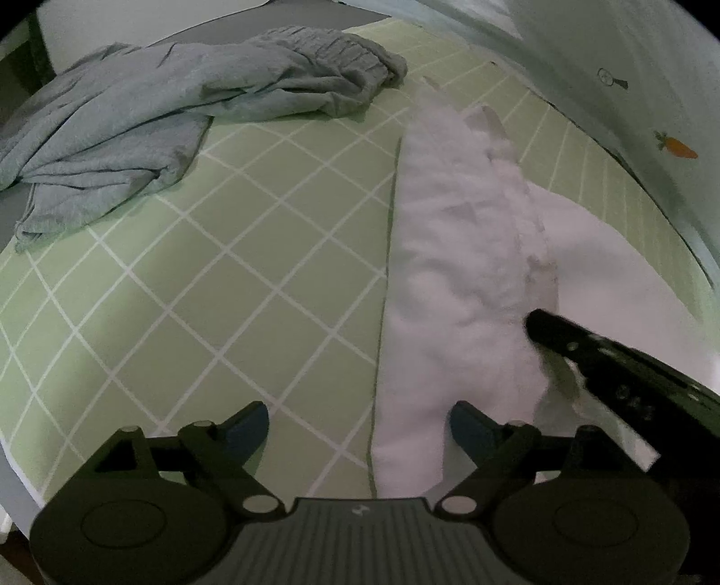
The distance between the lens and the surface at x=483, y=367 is 17.3 cm.
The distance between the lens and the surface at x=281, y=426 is 15.6 cm.
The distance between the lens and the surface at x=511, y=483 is 7.0 cm.
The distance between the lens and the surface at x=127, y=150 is 16.3 cm.
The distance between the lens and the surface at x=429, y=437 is 15.9 cm.
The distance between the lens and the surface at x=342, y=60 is 22.3 cm.
